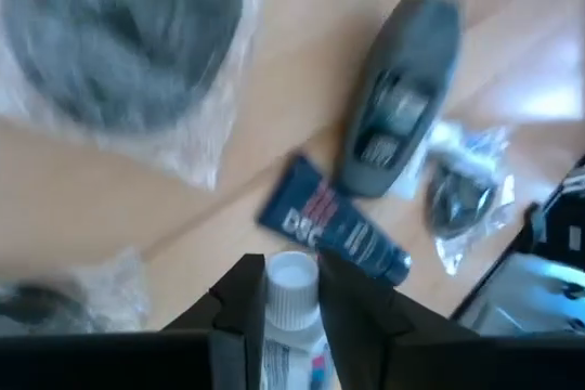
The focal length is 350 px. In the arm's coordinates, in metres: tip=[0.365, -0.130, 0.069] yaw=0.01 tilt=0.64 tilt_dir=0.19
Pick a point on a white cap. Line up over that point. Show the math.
White cap: pixel (289, 293)
Where the gripper would land: (206, 218)
Error right in the picture: about -0.012 m (as if seen from straight overhead; perspective puts the point's pixel right of the landing spot)
Error up in the picture: about -0.002 m
Picture right, in the arm's axes = (cos(yaw), sin(yaw)) = (cos(0.01), sin(0.01)) = (1.000, 0.010)
Picture up, in the arm's axes = (-sin(yaw), cos(yaw)) = (-0.010, 1.000)
Move = error right * picture right + error up * picture up = -0.012 * (1.000, 0.010) + (-0.002) * (-0.010, 1.000) = (-0.012, -0.002) m
Target = tip + move = (0.365, -0.130) + (-0.012, -0.002) = (0.353, -0.132) m
Length of the move = sqrt((-0.012)^2 + (-0.002)^2) = 0.012 m
Lined up to begin with (within 0.02 m)? 0.012 < 0.02, so yes
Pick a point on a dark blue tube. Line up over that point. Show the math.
Dark blue tube: pixel (335, 221)
Where the gripper would land: (206, 218)
Error right in the picture: about 0.072 m
Error up in the picture: about -0.013 m
Picture right, in the arm's axes = (cos(yaw), sin(yaw)) = (cos(0.01), sin(0.01)) = (1.000, 0.010)
Picture up, in the arm's axes = (-sin(yaw), cos(yaw)) = (-0.010, 1.000)
Move = error right * picture right + error up * picture up = 0.072 * (1.000, 0.010) + (-0.013) * (-0.010, 1.000) = (0.072, -0.012) m
Target = tip + move = (0.365, -0.130) + (0.072, -0.012) = (0.437, -0.142) m
Length of the move = sqrt(0.072^2 + (-0.012)^2) = 0.073 m
Lined up to begin with (within 0.02 m)? 0.073 >= 0.02, so no
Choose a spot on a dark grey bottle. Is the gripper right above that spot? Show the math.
Dark grey bottle: pixel (401, 92)
Where the gripper would land: (206, 218)
Error right in the picture: about 0.101 m
Error up in the picture: about 0.054 m
Picture right, in the arm's axes = (cos(yaw), sin(yaw)) = (cos(0.01), sin(0.01)) = (1.000, 0.010)
Picture up, in the arm's axes = (-sin(yaw), cos(yaw)) = (-0.010, 1.000)
Move = error right * picture right + error up * picture up = 0.101 * (1.000, 0.010) + 0.054 * (-0.010, 1.000) = (0.100, 0.055) m
Target = tip + move = (0.365, -0.130) + (0.100, 0.055) = (0.465, -0.075) m
Length of the move = sqrt(0.100^2 + 0.055^2) = 0.114 m
Lined up (within 0.02 m)? 0.114 >= 0.02, so no
